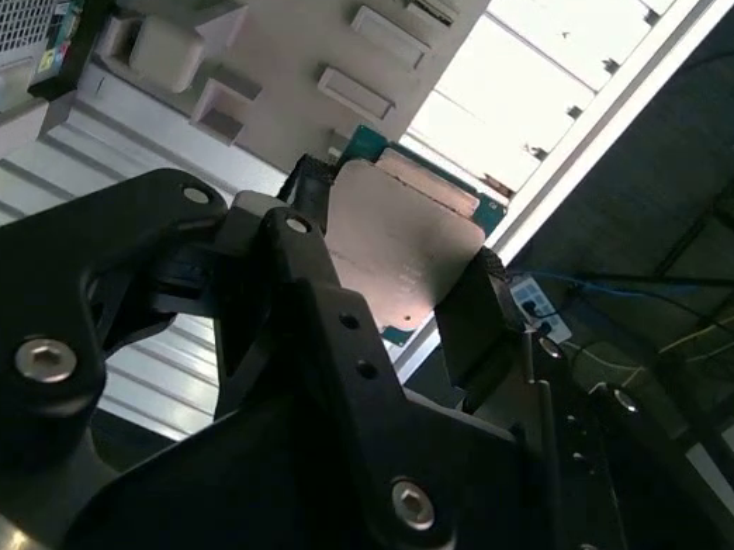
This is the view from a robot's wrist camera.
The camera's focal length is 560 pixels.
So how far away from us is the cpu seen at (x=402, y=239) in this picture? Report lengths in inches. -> About 5.8 inches.
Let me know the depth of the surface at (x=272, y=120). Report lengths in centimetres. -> About 41.7 centimetres.
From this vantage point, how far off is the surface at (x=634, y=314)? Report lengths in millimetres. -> About 1450 millimetres.
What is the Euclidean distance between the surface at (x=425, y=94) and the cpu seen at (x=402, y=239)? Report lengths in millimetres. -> About 290 millimetres.
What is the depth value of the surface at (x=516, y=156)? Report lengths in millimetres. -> About 439 millimetres.
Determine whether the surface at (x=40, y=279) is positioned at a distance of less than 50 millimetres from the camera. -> No.
